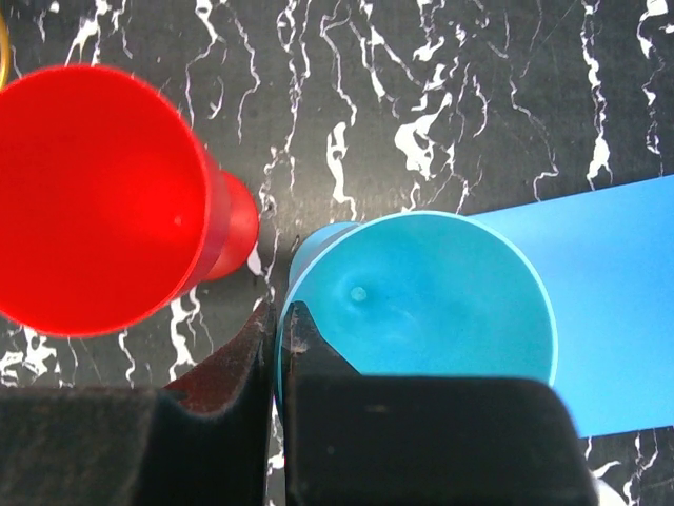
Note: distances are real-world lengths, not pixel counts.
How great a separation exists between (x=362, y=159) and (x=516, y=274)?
0.594 feet

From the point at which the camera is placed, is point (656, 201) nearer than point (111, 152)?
No

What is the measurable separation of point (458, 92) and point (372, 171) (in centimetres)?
7.9

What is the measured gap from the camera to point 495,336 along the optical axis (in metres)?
0.157

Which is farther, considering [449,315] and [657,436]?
[657,436]

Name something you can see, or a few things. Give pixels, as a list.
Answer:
- teal wine glass (427, 306)
- red glass (78, 201)

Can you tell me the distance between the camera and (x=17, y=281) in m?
0.145

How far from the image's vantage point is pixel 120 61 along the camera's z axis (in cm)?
29.2

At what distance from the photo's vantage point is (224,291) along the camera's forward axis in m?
0.301

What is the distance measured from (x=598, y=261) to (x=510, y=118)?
111 mm

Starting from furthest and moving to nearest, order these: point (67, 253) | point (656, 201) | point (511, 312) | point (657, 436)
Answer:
point (657, 436), point (656, 201), point (67, 253), point (511, 312)

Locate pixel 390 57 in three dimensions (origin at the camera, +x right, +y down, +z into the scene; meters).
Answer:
(0.035, -0.130, 0.308)

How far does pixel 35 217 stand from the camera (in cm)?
16.2

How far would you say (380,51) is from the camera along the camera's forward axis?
12.09 inches

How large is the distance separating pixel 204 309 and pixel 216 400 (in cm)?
24.2

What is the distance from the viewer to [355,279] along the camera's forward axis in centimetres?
19.0

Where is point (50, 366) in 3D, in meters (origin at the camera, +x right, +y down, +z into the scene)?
(-0.194, 0.076, 0.292)

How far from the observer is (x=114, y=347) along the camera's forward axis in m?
0.295
